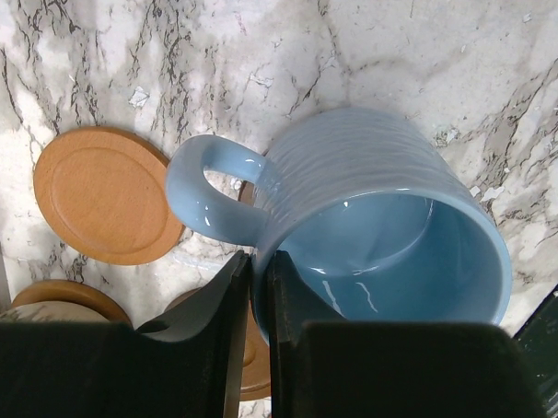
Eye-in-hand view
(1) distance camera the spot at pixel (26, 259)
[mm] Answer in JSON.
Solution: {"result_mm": 242}
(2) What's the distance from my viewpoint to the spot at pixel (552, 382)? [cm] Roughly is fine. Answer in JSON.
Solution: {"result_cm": 27}
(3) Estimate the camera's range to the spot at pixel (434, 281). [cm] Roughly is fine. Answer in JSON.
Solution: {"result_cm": 17}
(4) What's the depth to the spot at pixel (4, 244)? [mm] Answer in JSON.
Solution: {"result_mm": 237}
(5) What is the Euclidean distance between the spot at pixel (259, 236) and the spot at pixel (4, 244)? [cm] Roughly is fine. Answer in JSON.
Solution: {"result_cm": 20}
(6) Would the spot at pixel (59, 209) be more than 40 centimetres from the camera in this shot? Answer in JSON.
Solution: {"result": false}
